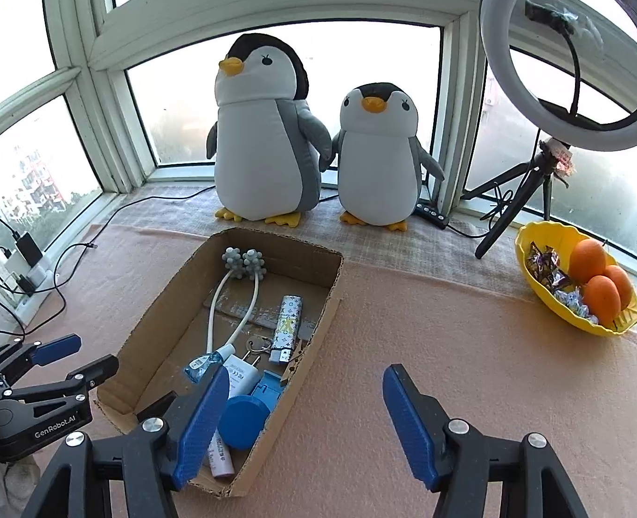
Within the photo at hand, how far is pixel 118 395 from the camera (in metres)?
0.217

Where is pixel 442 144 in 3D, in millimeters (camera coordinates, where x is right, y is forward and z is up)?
(189, 391, 180)

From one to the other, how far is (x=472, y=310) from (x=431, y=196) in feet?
0.729

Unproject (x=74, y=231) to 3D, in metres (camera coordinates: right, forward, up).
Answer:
(-0.553, 0.485, 0.084)

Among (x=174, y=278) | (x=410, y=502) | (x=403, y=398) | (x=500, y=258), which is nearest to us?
(x=403, y=398)

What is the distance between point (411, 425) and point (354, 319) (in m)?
0.245

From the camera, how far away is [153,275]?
0.387 m

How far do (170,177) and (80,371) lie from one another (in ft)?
1.825

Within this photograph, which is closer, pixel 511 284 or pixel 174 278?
pixel 174 278

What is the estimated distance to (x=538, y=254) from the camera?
1.105ft

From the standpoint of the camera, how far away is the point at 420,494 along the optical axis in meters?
0.180

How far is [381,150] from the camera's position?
355mm

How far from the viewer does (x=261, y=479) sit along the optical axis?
197mm

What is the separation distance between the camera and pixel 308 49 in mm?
371

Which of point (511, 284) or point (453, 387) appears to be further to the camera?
point (511, 284)

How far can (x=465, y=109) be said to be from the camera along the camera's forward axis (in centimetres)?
32.6

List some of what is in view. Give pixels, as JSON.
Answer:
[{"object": "yellow fruit bowl", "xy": [537, 277]}]

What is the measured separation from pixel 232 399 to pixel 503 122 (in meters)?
0.522
